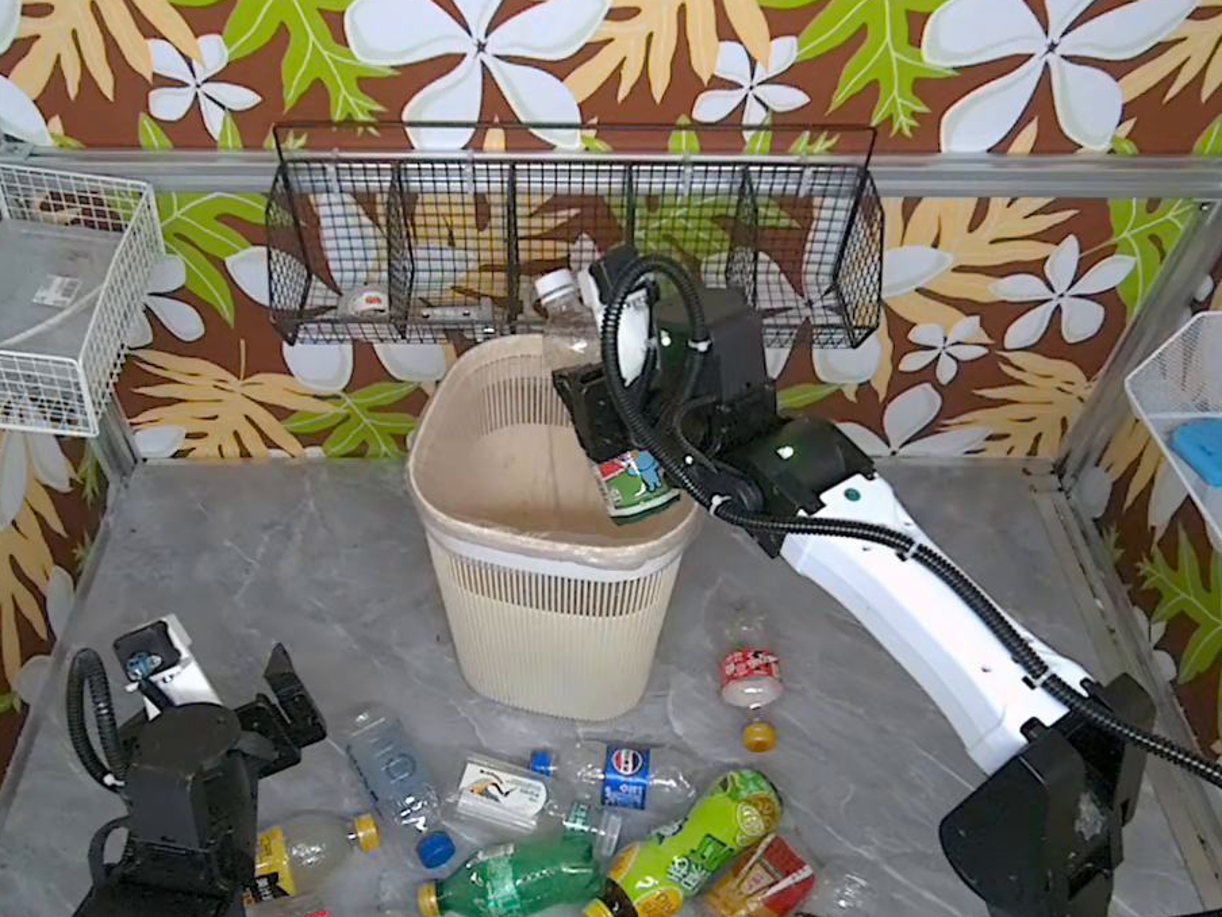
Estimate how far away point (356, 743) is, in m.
0.94
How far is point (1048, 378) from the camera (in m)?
1.16
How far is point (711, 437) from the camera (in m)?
0.65
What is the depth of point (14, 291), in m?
0.87
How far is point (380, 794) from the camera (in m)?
0.90
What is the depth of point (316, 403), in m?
1.19
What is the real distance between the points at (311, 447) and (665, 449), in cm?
68.9
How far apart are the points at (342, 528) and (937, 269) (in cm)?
71.5
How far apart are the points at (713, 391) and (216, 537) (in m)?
0.74
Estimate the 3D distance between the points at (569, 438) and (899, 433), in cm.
48.5
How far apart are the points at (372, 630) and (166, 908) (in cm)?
52.4
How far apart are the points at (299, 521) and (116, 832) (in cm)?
61.9
